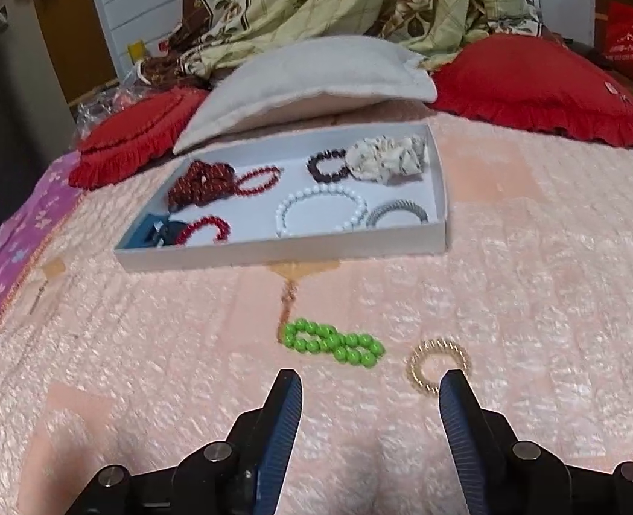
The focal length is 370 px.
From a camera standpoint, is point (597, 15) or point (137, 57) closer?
point (597, 15)

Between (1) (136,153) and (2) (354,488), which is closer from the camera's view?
(2) (354,488)

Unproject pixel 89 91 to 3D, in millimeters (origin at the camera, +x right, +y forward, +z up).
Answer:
(-983, 1252, 711)

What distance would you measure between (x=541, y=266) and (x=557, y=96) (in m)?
0.323

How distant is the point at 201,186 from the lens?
0.436 metres

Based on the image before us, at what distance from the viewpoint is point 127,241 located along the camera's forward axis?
0.380 m

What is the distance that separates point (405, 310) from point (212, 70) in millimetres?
929

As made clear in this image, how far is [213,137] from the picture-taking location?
1.894 feet

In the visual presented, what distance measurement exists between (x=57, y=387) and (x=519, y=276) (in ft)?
1.380

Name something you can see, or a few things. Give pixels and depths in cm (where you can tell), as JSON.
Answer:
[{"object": "gold coil ring", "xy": [438, 363]}, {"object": "cream scrunchie", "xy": [388, 157], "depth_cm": 35.3}, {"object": "green bead bracelet", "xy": [332, 340]}, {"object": "white tray", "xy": [277, 253], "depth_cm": 31.9}]

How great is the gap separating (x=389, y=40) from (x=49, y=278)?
3.298ft

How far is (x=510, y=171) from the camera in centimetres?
35.8

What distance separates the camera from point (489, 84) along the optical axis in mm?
472

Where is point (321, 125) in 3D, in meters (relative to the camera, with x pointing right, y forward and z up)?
(0.005, 0.557, 0.206)

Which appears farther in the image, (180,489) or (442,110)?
(442,110)

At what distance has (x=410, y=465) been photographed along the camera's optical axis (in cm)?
17.5

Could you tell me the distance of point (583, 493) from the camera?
0.052 m

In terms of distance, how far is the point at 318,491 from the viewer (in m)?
0.176
